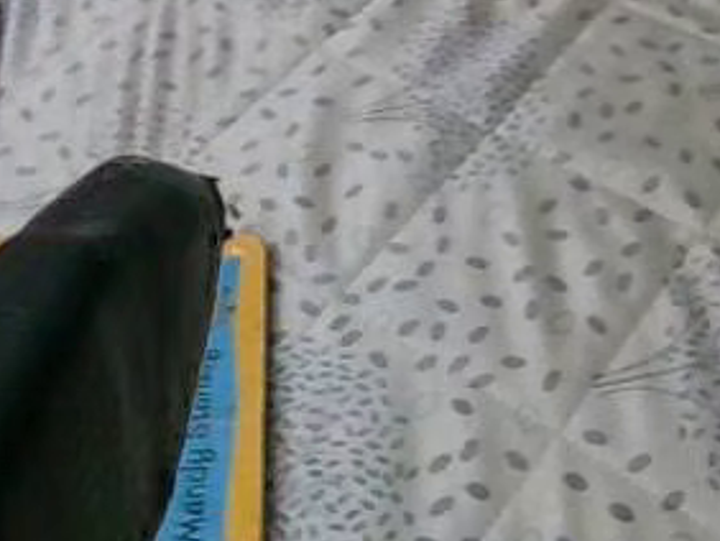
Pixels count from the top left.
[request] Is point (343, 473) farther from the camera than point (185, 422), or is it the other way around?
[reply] point (343, 473)
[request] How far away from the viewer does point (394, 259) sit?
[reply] approx. 40.1 cm
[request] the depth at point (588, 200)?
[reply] approx. 40.4 cm
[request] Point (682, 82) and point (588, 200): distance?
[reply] approx. 7.8 cm
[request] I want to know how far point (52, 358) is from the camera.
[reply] approx. 7.0 cm
